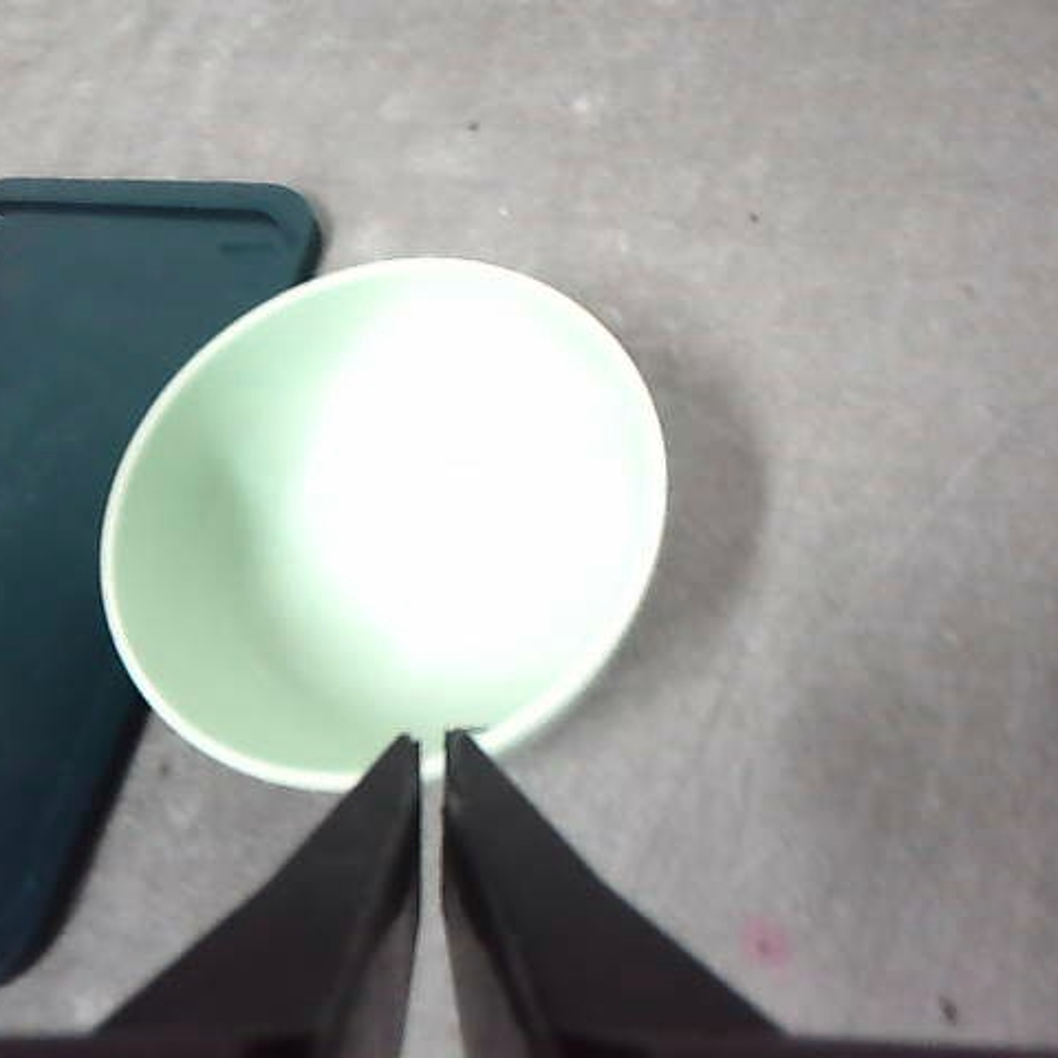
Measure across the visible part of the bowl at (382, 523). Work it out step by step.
True size ≈ 13.4 cm
Edge pixels: (113, 633), (655, 416)
Apparent size = √((655 - 113)² + (633 - 416)²) = 584 px
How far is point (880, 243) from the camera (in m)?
0.293
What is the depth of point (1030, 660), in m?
0.233
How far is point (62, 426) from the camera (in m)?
0.337
